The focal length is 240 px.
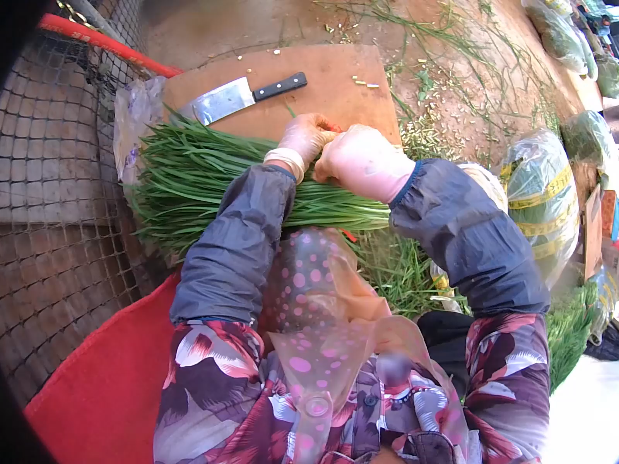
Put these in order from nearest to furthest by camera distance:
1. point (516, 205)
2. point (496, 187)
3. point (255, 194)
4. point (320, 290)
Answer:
point (255, 194) < point (320, 290) < point (496, 187) < point (516, 205)

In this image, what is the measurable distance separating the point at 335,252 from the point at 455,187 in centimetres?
18.8

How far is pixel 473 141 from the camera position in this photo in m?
0.689

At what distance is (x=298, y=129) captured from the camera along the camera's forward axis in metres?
0.295

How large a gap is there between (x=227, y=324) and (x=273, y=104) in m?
0.363

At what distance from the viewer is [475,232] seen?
0.184 meters

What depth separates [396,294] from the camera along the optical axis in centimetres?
61.3

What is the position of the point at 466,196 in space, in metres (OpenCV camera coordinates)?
(0.144, -0.034, 0.182)

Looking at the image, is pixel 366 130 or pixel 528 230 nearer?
pixel 366 130

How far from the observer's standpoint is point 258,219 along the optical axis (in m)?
0.253

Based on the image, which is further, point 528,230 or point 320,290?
point 528,230

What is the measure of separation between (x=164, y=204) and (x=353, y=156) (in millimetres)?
320

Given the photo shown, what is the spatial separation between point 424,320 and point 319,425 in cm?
56.0

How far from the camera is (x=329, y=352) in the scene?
0.252m

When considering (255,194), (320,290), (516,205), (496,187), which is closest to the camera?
(255,194)

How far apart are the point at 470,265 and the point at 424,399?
0.136 m

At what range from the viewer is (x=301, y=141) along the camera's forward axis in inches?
11.34

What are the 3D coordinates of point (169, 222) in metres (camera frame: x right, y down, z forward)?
(-0.244, -0.016, 0.359)

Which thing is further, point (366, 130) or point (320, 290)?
point (320, 290)

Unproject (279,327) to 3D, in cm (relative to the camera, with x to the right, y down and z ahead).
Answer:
(-4.8, 14.3, 33.7)

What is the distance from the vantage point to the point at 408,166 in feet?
0.718

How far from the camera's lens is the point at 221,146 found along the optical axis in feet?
1.124

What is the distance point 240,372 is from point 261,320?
0.205 meters
